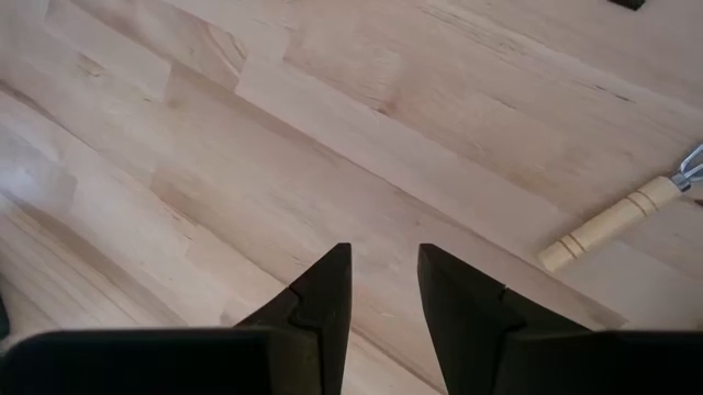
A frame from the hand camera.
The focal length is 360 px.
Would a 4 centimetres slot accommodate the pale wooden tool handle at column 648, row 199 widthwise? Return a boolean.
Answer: true
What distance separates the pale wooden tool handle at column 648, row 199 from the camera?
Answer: 22.5 centimetres
